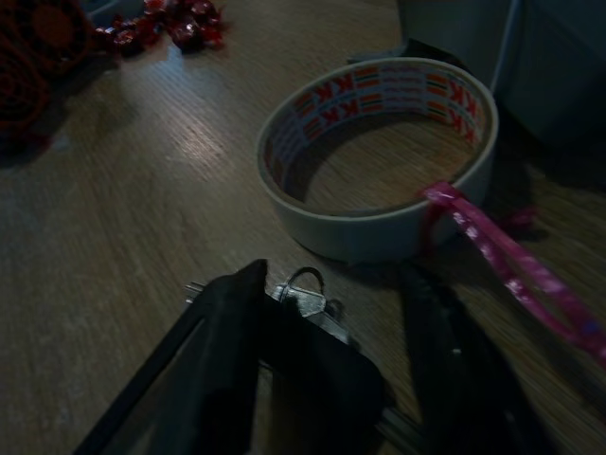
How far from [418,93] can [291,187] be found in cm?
6.5

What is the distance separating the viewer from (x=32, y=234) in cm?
19.4

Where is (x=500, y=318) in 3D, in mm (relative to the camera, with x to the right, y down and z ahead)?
(56, 26, 107)

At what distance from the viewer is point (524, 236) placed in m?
0.12

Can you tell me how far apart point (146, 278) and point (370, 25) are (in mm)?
186

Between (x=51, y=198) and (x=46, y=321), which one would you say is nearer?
(x=46, y=321)

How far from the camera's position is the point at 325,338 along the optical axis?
10.8 cm

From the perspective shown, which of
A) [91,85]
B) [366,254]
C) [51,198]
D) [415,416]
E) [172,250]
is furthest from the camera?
[91,85]

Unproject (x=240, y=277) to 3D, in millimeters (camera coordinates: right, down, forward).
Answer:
(-17, 14, 103)

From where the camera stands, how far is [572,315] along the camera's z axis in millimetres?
73

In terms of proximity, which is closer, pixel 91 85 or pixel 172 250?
pixel 172 250

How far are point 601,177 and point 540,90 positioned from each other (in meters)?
0.04

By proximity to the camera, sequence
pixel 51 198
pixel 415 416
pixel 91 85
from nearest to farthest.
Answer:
pixel 415 416
pixel 51 198
pixel 91 85

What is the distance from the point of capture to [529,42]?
0.361 ft

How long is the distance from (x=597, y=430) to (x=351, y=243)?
0.249 ft

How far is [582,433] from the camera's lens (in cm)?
8.7

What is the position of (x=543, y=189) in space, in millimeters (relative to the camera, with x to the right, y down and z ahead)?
(79, -13, 123)

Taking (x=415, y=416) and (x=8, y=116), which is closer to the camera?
(x=415, y=416)

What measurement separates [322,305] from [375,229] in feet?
0.10

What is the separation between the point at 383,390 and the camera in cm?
10.2

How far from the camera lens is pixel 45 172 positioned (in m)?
0.23

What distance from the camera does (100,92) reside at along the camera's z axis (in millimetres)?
277

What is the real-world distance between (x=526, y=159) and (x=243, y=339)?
11.7 cm
